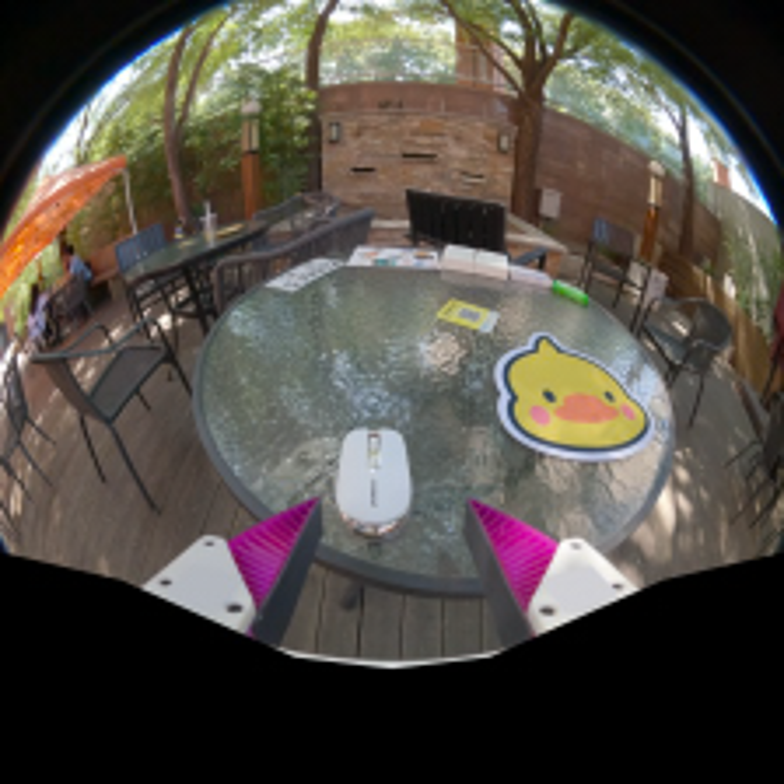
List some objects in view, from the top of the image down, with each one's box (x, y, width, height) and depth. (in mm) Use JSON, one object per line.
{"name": "black metal chair", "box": [406, 189, 140, 81], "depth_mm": 1135}
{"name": "black metal chair", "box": [214, 210, 160, 105], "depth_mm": 831}
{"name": "black metal chair", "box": [578, 217, 66, 91], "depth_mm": 2048}
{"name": "black outdoor table", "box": [122, 217, 176, 119], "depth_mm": 906}
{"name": "open book", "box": [441, 245, 67, 35], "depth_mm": 643}
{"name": "white printed paper", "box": [266, 259, 77, 35], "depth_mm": 600}
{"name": "black outdoor table", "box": [192, 266, 484, 332], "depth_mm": 353}
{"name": "yellow card", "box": [438, 301, 59, 31], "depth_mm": 486}
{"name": "yellow duck mouse pad", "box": [494, 332, 160, 130], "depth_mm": 332}
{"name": "white computer mouse", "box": [336, 427, 77, 109], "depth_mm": 237}

